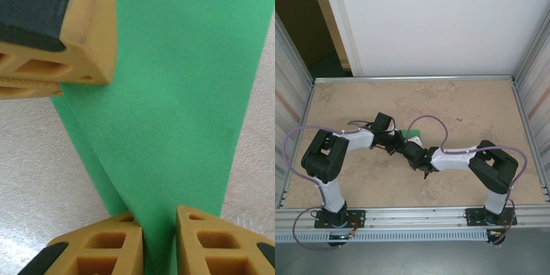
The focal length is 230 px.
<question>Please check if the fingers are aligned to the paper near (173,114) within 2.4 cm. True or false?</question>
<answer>false</answer>
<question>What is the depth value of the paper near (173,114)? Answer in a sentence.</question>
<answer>The paper near (173,114) lies at roughly 10.1 cm from the camera.</answer>
